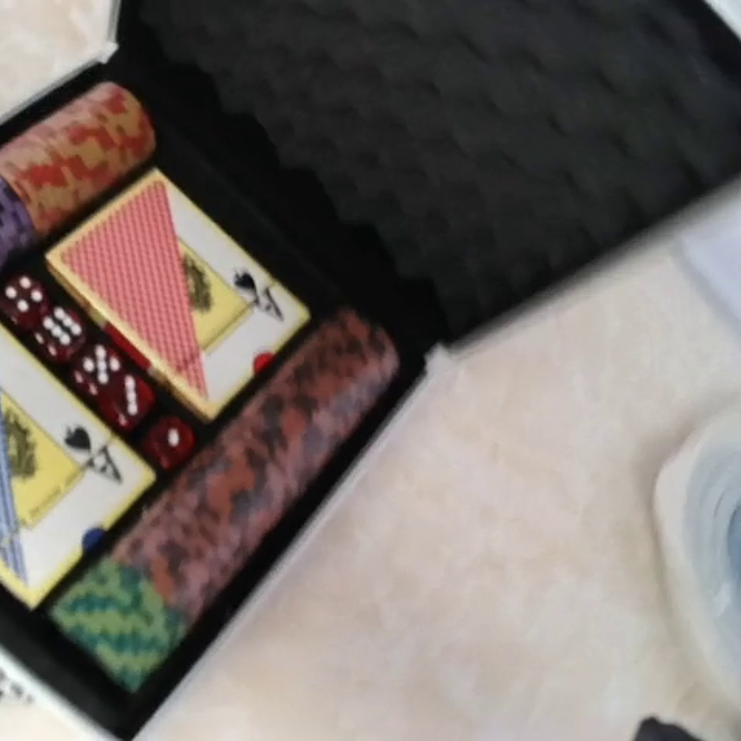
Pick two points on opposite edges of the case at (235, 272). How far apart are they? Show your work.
Real span ≈ 20.0 cm
Edges: (59, 80), (383, 434)
Span in pixels = sqrt((383 - 59)^2 + (434 - 80)^2) = 480 px
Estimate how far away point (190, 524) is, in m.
0.262
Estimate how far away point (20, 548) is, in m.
0.256
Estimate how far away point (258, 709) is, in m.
0.289
